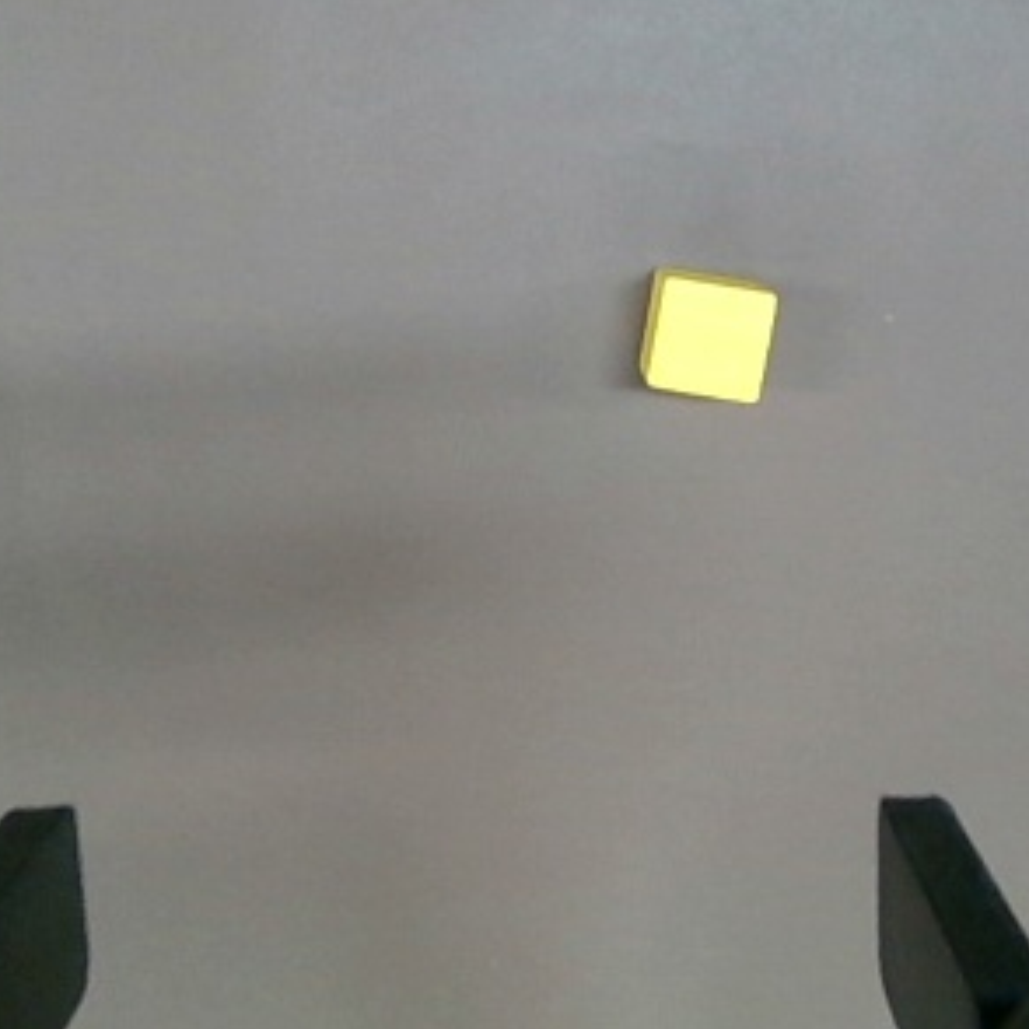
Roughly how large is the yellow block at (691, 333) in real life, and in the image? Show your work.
Physical size ≈ 5.4 cm
Edge pixels: (645, 326), (766, 345)
Size in pixels = √((766 − 645)² + (345 − 326)²) = 122 px
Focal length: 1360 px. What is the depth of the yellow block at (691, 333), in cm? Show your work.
Depth = focal length × physical size / size in pixels = 1360 × 5.4 / 122 = 60.2 cm
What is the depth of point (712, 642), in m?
0.66
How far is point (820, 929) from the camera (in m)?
0.69
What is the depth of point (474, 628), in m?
0.66
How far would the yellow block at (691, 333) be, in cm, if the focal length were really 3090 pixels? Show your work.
Depth = focal length × physical size / size in pixels = 3090 × 5.4 / 122 = 136.8 cm
